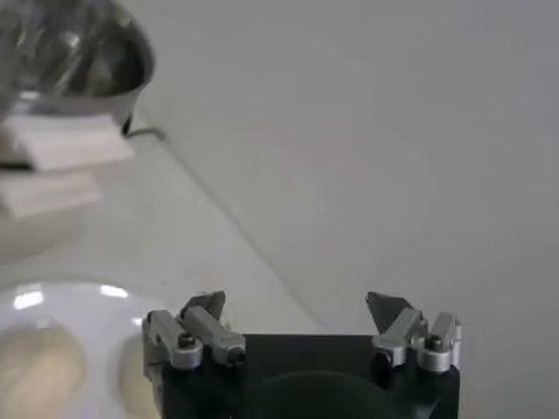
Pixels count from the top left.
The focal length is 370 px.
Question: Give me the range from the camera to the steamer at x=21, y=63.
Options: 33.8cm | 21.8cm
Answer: 33.8cm

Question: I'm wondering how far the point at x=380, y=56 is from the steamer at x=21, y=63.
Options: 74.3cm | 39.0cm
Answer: 39.0cm

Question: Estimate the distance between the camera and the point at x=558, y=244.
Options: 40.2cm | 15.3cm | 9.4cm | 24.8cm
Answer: 40.2cm

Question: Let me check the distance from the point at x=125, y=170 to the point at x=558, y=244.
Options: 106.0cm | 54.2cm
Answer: 54.2cm

